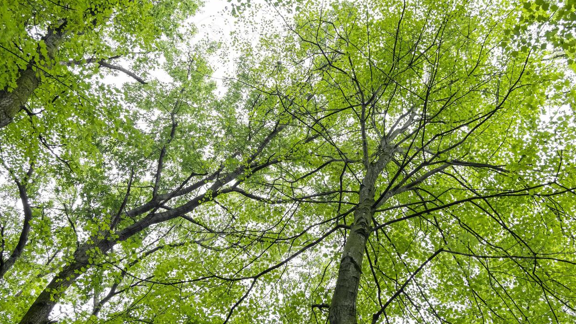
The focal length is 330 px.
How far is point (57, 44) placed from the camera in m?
6.80

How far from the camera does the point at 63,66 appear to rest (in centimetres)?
470

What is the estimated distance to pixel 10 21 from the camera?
3.22 m

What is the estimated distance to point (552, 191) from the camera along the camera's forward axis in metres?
4.36

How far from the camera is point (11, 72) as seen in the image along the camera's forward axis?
4.22 metres

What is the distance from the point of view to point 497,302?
4.98m

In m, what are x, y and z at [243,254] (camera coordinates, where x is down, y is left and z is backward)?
(1.98, 0.92, -7.19)

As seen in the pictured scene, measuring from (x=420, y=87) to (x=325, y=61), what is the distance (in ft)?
6.51

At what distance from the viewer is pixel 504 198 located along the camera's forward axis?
4.73 meters

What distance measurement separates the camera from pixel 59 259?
741cm

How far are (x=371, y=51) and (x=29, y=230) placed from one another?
343 inches

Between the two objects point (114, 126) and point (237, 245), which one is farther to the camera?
point (114, 126)

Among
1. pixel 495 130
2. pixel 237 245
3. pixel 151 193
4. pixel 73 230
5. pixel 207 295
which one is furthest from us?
pixel 151 193

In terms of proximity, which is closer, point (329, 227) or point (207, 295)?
point (207, 295)

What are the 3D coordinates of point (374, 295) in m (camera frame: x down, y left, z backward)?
(2.06, -1.35, -5.04)

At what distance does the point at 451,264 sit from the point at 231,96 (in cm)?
803

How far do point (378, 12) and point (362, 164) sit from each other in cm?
339

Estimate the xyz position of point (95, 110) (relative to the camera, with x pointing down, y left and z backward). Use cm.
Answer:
(-76, 279, -500)

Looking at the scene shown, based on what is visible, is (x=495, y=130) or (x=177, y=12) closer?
(x=495, y=130)

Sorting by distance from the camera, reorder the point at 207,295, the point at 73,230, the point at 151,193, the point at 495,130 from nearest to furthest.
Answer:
the point at 207,295 → the point at 495,130 → the point at 73,230 → the point at 151,193

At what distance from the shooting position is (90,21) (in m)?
5.72

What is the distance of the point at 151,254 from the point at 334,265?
656 cm

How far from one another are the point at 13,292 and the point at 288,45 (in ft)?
36.1
